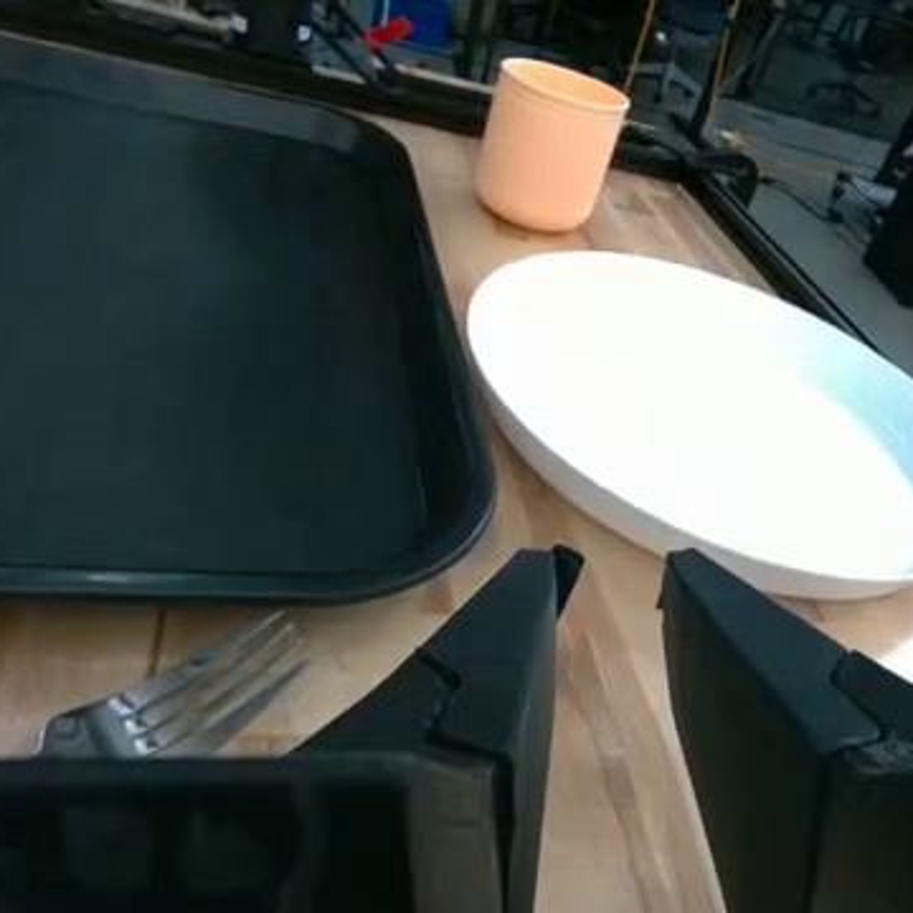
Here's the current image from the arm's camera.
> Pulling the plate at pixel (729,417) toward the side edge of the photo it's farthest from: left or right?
Left.
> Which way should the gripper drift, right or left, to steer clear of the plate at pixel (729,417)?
Left.
